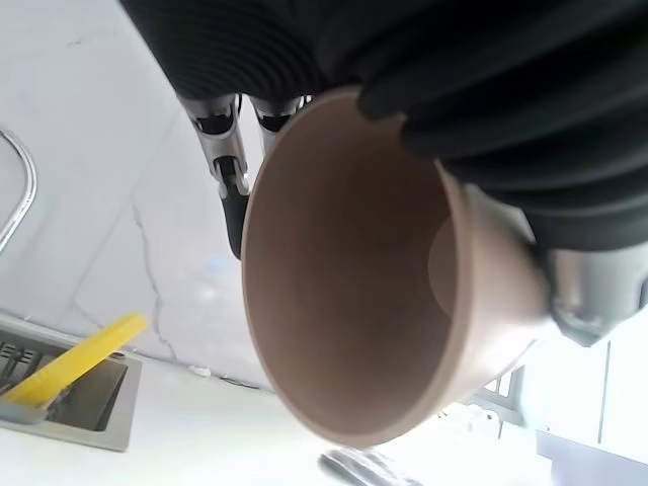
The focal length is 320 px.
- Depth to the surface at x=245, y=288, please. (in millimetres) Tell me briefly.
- Seen from the camera, the surface at x=245, y=288 lies at a depth of 116 mm.
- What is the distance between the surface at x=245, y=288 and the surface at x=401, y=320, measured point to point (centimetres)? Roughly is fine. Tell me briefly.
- The estimated distance from the surface at x=401, y=320 to the surface at x=245, y=288 is 7 cm.
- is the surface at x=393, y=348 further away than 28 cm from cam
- no
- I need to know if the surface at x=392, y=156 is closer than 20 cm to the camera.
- yes
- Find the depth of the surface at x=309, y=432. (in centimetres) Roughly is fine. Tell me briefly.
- Measured from the camera, the surface at x=309, y=432 is 58 cm away.
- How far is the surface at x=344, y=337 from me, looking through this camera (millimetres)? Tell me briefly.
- The depth of the surface at x=344, y=337 is 124 mm.
